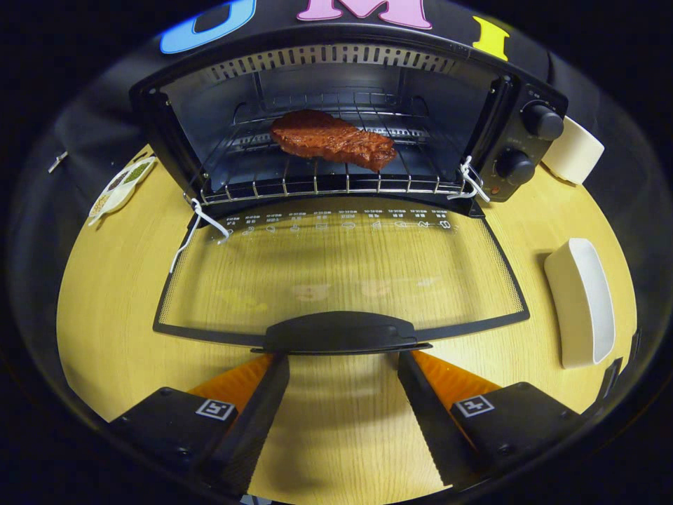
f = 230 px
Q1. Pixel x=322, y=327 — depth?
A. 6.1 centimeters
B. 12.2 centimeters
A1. B

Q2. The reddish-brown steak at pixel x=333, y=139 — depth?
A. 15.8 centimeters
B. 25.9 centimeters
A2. A

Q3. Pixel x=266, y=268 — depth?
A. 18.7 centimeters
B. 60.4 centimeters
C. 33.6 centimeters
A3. A

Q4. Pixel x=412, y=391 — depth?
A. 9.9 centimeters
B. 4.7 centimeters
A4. A

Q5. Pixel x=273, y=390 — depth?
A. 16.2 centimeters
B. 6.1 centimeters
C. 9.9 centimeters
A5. C

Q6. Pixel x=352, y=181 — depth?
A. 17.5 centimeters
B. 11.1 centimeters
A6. A

